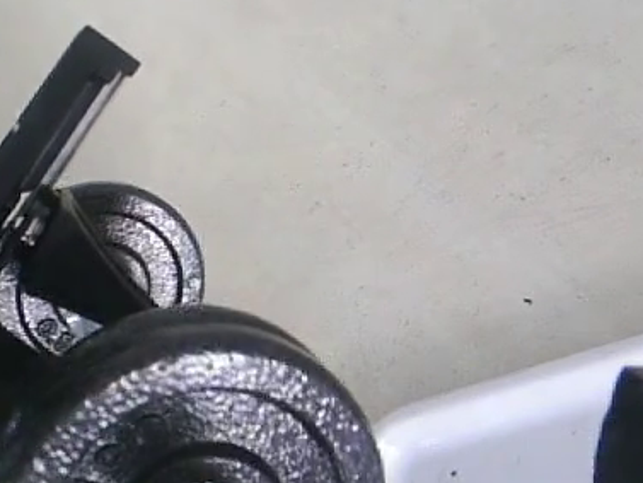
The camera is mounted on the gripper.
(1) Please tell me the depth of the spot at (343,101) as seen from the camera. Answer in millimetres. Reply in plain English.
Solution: I'd estimate 438 mm.
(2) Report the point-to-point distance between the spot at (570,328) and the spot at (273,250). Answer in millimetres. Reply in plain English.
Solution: Roughly 147 mm.
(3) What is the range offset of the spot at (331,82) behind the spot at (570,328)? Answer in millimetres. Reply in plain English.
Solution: Roughly 95 mm farther from the camera.
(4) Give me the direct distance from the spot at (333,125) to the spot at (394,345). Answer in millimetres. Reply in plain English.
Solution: Close to 123 mm.
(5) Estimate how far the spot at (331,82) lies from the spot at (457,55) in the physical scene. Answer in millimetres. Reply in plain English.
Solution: 68 mm
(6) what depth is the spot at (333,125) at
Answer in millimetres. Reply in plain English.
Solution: The spot at (333,125) sits about 436 mm away.
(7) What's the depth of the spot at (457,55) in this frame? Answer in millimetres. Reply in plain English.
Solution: The spot at (457,55) sits about 419 mm away.
